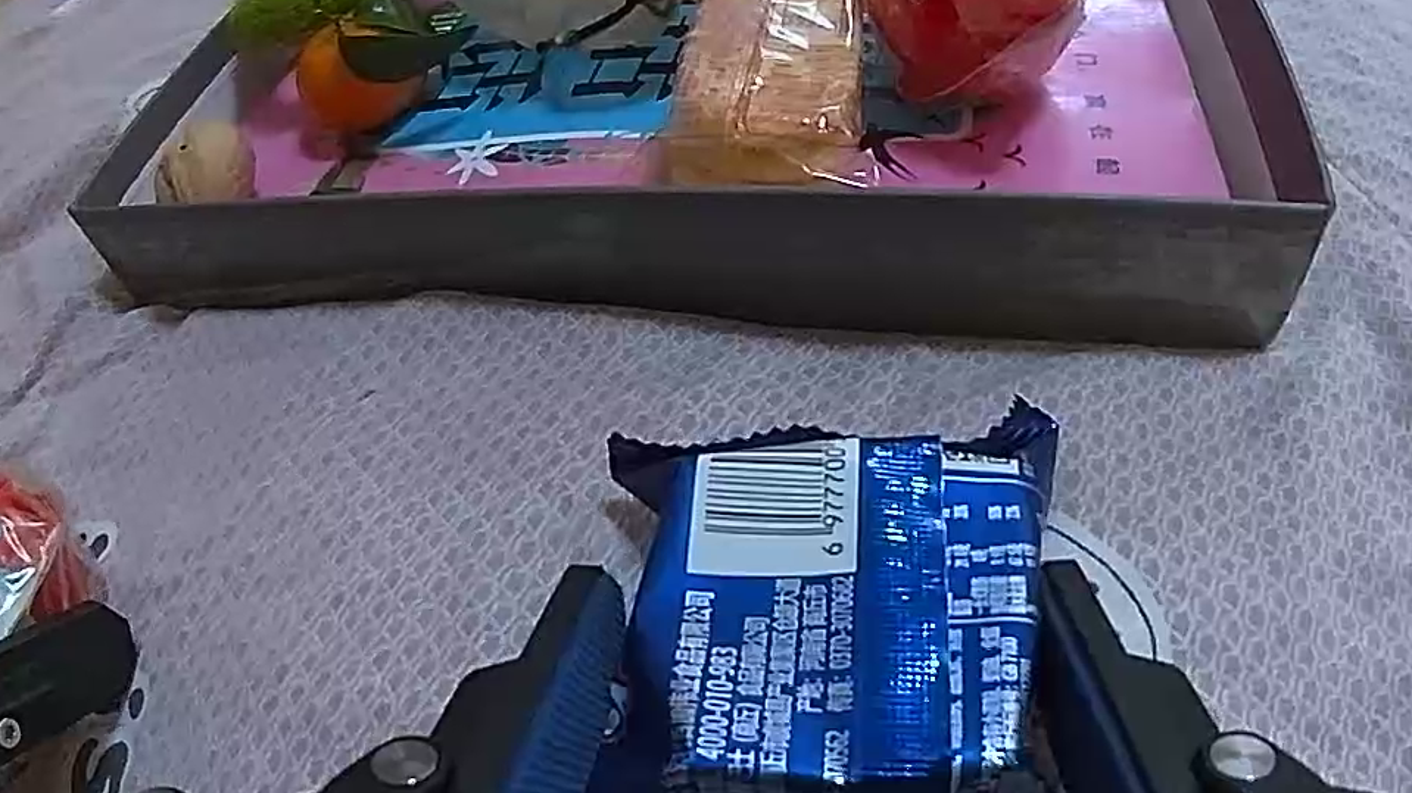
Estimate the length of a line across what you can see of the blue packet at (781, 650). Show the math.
Physical size: about 4.9 cm
Edge pixels: (624, 661), (1036, 634)
Size in pixels = sqrt((1036 - 624)^2 + (661 - 634)^2) = 413 px
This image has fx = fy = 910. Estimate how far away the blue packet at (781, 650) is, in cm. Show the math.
Depth = focal length * physical size / size in pixels = 910 * 4.9 / 413 = 10.8 cm
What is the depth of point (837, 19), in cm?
19.3
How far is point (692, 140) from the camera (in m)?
0.172
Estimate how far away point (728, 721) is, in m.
0.096
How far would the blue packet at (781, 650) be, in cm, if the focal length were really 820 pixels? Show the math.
Depth = focal length * physical size / size in pixels = 820 * 4.9 / 413 = 9.7 cm
